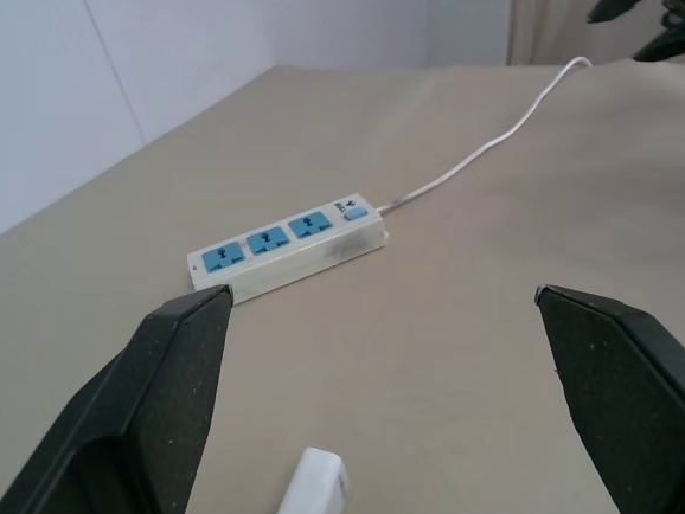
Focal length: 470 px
Q: what depth is pixel <175, 269> at
A: 453 millimetres
Q: How far into the scene is pixel <72, 143>, counting from the camera?
A: 628 millimetres
Q: depth of pixel <185, 230>
A: 507 millimetres
Q: Is it more than 29 millimetres from the camera to pixel <160, 358>?
A: yes
Q: Quick one: depth of pixel <469, 513>?
A: 244 millimetres
Q: Camera distance of pixel <258, 320>?
A: 383 millimetres
Q: Looking at this photo, what's the depth of pixel <424, 400>?
A: 302 millimetres
Q: What's the length of the vector from pixel <469, 513> to pixel <185, 230>?
A: 392 millimetres
